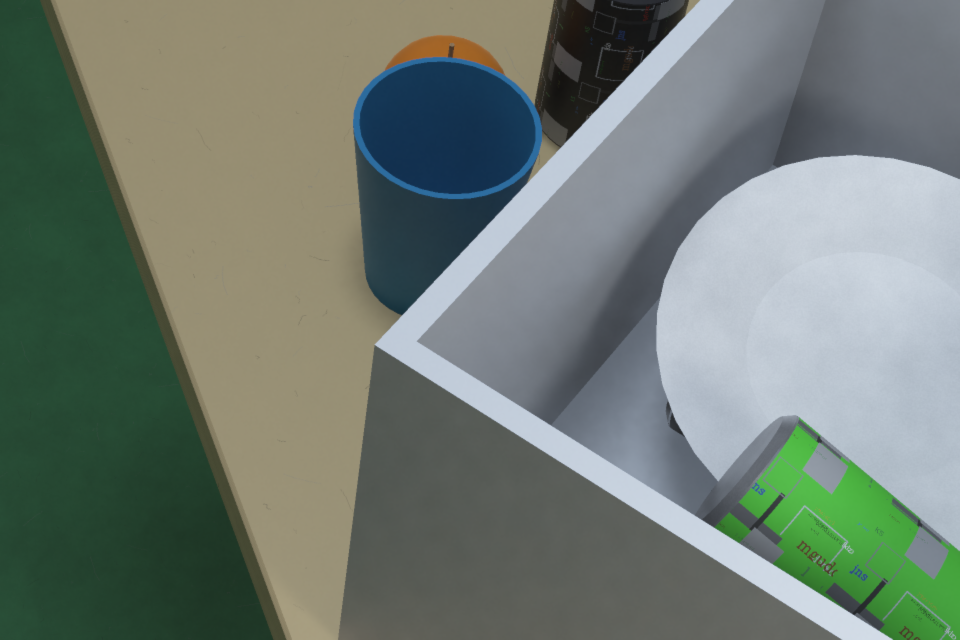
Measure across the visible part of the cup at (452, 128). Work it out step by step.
Real size ≈ 9.8 cm
Edges: (361, 225), (503, 75)
Apparent size = sqrt((503 - 361)^2 + (225 - 75)^2) = 207 px
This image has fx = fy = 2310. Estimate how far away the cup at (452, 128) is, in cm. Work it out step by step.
Distance = focal length * real size / apparent size = 2310 * 9.8 / 207 = 109.4 cm
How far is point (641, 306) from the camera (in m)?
1.134
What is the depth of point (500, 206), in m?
1.064
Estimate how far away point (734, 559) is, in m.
0.810
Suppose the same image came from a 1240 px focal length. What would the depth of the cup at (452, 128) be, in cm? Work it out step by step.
Distance = focal length * real size / apparent size = 1240 * 9.8 / 207 = 58.7 cm
